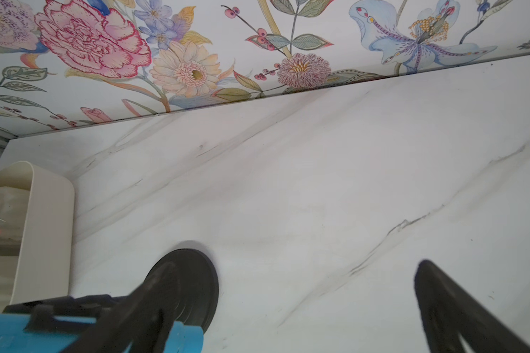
Q1. Horizontally speaking, is the small blue cylinder right of the tool tip? Write 1 for yes and 0 for no.
A1. 0

Q2. To have my jaws aim straight at the small blue cylinder, which way in my camera view: up or down?
A2. down

